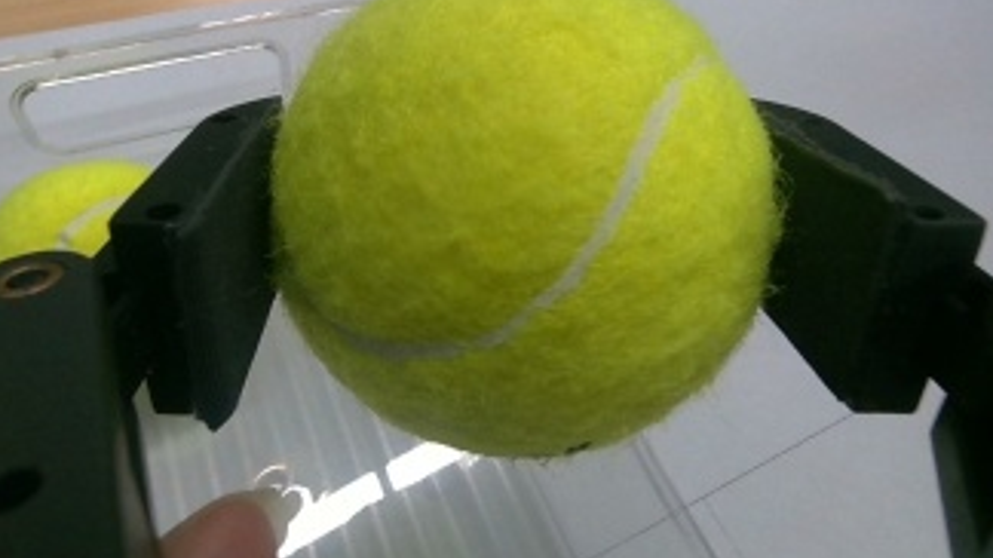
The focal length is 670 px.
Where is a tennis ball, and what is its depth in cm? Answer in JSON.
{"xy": [525, 213], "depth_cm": 7.5}
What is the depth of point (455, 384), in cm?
8.3
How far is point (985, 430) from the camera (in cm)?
6.9
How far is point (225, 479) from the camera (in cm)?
19.7
